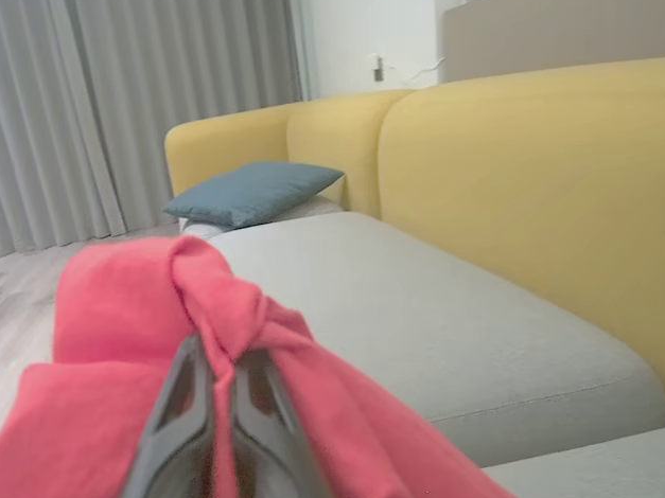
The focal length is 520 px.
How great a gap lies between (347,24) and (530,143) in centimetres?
188.1

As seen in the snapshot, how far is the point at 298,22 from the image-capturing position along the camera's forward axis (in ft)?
11.150

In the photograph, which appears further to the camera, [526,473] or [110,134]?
[110,134]

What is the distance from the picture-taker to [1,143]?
316.1 centimetres

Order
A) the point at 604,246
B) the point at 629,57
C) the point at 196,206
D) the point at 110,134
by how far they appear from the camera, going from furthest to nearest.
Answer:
the point at 110,134
the point at 196,206
the point at 629,57
the point at 604,246

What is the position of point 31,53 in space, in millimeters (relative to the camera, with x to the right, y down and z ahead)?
(-1907, -1278, 3117)

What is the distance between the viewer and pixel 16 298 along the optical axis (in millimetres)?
2326

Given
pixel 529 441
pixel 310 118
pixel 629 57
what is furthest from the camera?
pixel 310 118

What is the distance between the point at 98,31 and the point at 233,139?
1.369 meters

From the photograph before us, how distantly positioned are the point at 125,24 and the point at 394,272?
3.054 metres

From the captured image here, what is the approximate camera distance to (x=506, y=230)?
1074 mm

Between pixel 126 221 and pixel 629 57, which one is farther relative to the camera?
pixel 126 221

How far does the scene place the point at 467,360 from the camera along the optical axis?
0.707 meters

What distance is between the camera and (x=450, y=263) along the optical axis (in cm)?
112.0

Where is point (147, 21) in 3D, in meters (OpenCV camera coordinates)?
(-1.181, -1.477, 3.317)

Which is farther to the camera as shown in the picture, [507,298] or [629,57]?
[629,57]

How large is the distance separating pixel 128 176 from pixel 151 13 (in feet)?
3.444

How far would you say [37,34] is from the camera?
10.193 feet

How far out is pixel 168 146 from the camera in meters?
2.750

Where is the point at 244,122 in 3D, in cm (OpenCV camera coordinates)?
(-46.8, -67.2, 279.5)

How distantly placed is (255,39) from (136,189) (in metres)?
1.272

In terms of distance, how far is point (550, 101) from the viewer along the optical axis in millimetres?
977

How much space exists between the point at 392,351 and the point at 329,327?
118 millimetres
